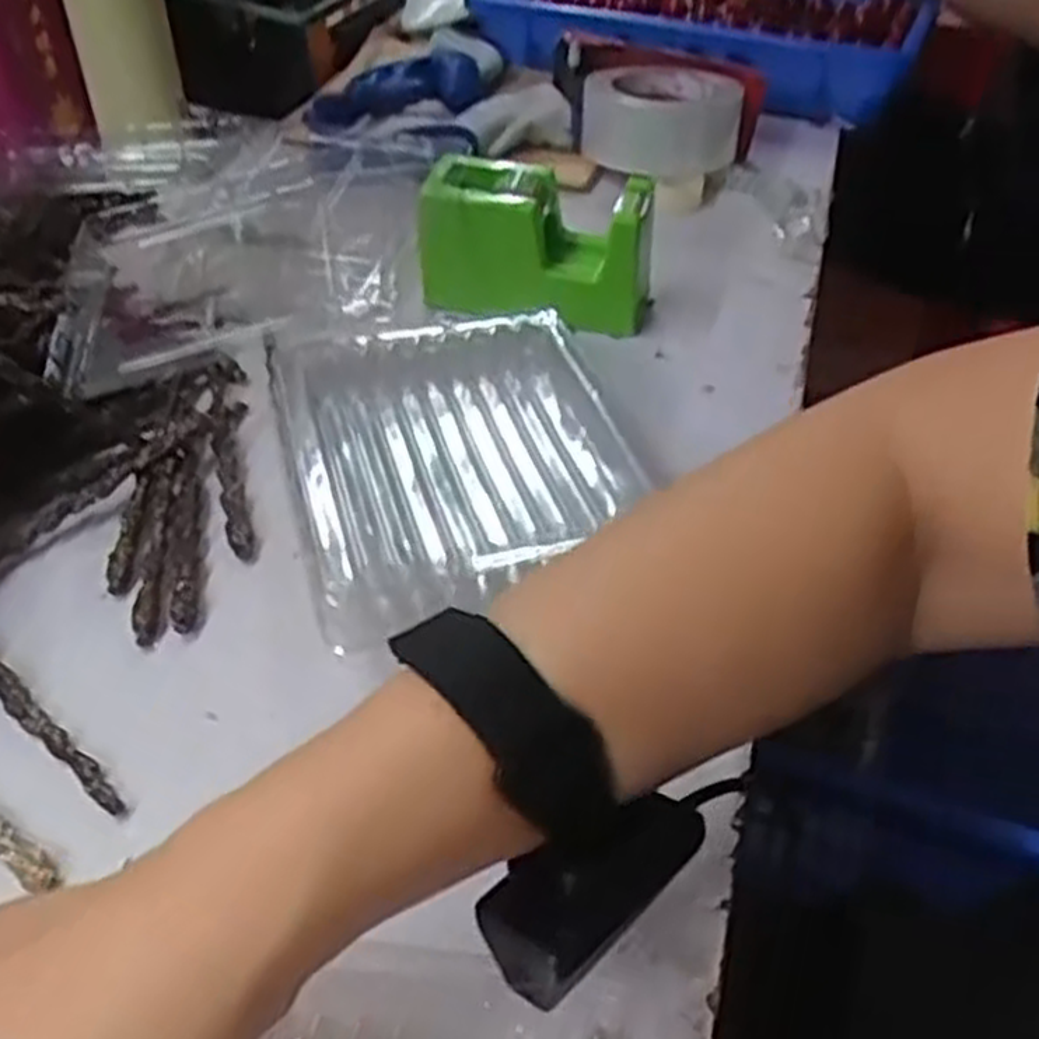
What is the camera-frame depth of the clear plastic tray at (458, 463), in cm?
50.3
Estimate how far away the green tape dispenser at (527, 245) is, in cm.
62.3
